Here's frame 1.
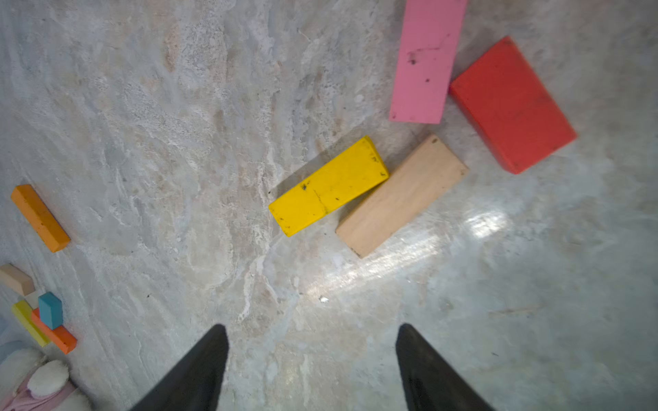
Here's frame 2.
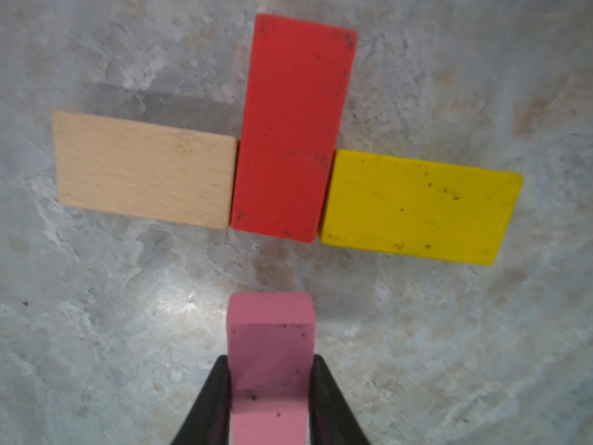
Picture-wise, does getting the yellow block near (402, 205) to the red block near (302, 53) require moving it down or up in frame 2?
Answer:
Up.
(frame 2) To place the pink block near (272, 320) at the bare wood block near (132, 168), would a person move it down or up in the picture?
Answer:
Up.
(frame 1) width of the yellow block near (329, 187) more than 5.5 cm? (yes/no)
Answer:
No.
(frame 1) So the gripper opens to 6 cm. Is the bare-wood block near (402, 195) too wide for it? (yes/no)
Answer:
No.
